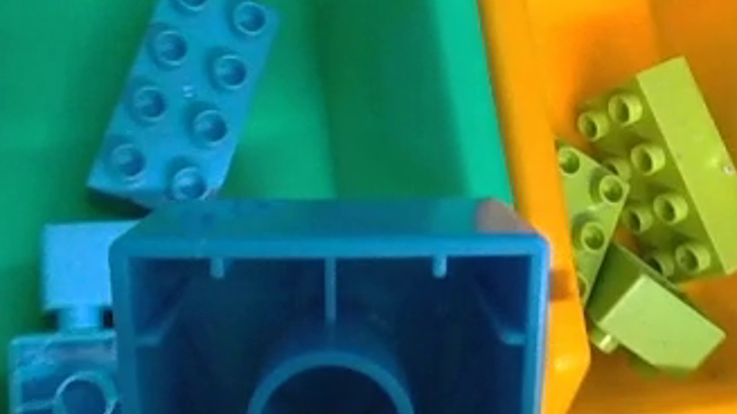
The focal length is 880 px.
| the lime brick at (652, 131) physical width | 3.0 centimeters. |
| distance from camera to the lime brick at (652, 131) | 25.4 centimeters. |
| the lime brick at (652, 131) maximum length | 6.1 centimeters. |
